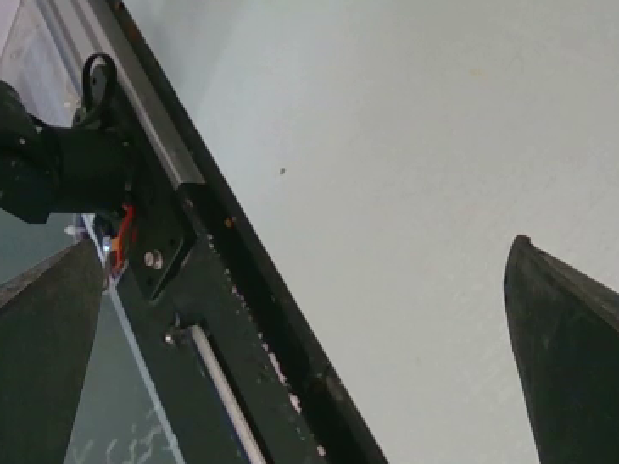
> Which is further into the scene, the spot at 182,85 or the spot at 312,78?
spot at 182,85
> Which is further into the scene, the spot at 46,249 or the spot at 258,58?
spot at 46,249
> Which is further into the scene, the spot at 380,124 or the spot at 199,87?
spot at 199,87
